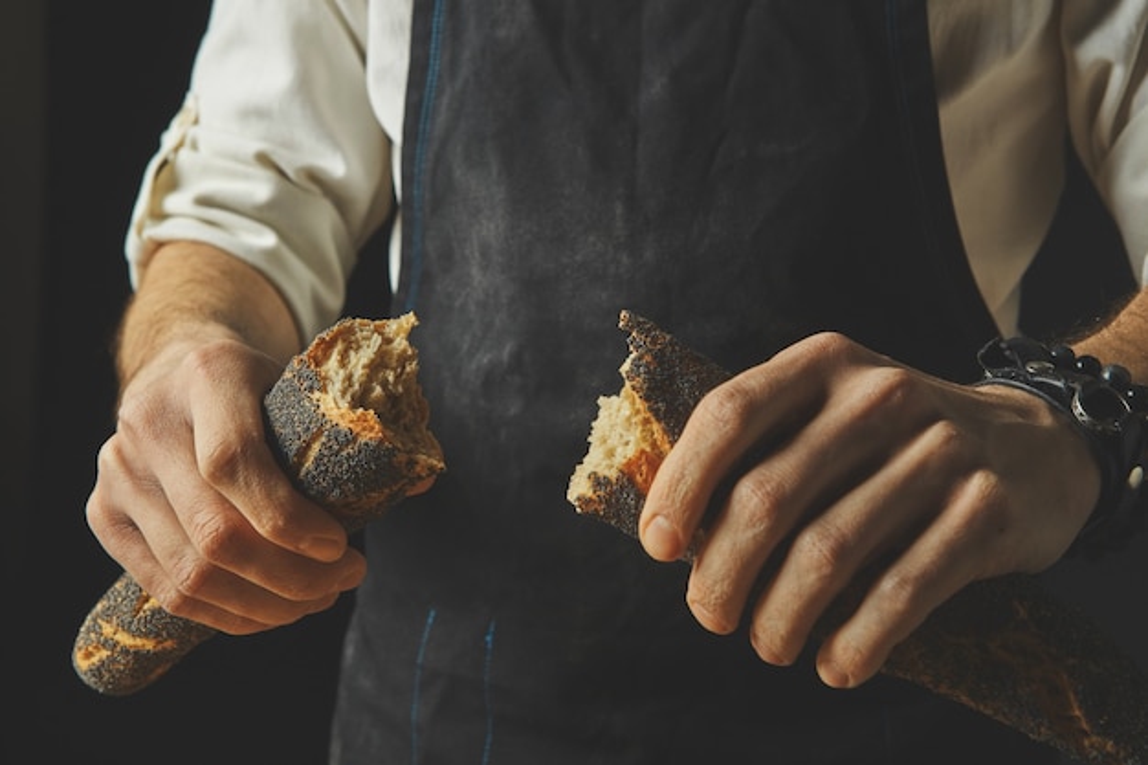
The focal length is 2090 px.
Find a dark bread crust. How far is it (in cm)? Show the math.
Location: (314, 465)
Opposite edges: (90, 685), (413, 362)
Apparent span = √((413 - 90)² + (685 - 362)²) = 457 px
Real span ≈ 17.0 cm
Depth = focal length · real span / apparent span = 2090 · 17.0 / 457 = 77.7 cm
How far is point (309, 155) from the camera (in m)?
0.98
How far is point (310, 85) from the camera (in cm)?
97.7
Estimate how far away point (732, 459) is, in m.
0.70
